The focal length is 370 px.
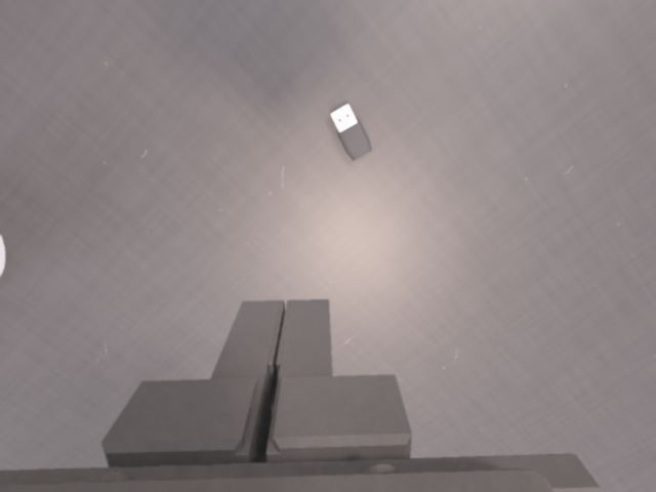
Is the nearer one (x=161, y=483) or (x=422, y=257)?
(x=161, y=483)

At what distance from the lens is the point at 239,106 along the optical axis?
22.3 centimetres

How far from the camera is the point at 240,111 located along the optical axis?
22.4 centimetres

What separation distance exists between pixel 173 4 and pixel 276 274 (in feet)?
0.565

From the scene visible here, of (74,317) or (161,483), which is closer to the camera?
(161,483)

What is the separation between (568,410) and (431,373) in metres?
0.127

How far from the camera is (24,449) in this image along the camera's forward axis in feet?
1.046

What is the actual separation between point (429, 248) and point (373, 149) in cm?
8.0

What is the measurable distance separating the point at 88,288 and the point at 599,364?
1.303 ft

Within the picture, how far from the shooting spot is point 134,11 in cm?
20.5

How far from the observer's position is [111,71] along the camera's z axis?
21.5 centimetres

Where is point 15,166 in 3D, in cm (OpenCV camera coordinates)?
(-19.9, -5.1, 23.4)

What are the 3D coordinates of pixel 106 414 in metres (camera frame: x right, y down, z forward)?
(-0.185, 0.141, 0.306)

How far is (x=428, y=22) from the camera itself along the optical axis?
209mm

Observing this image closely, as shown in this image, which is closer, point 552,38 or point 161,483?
point 161,483

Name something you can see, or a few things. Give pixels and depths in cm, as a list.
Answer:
- USB stick [351,133]: 22.3 cm

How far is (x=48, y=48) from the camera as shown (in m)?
0.211

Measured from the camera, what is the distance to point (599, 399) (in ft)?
1.010
